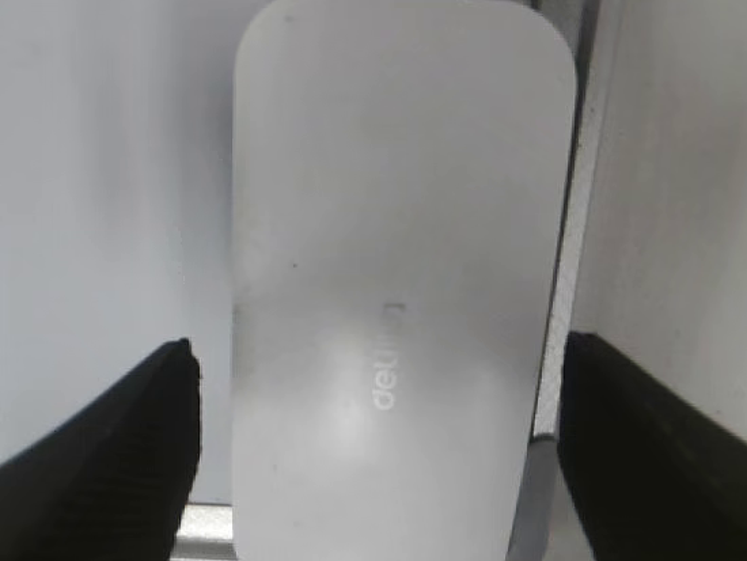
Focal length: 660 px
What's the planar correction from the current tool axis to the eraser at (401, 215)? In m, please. right: 0.005 m, up: 0.027 m
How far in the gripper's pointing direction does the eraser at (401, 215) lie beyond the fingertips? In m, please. 0.015 m
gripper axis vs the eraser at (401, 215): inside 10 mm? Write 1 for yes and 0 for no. 0
